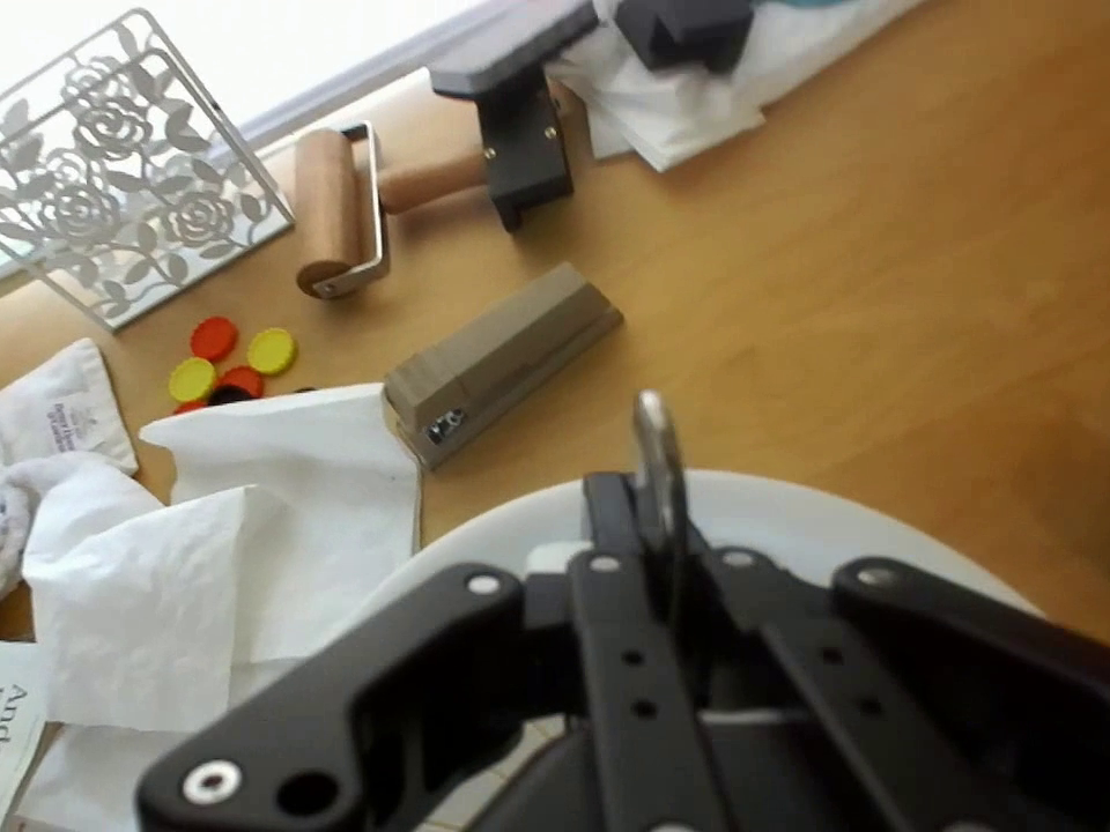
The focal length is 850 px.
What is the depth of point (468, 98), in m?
0.519
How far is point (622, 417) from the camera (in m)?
0.458
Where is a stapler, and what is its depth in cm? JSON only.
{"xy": [464, 379], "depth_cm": 44.8}
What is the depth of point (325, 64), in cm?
65.3
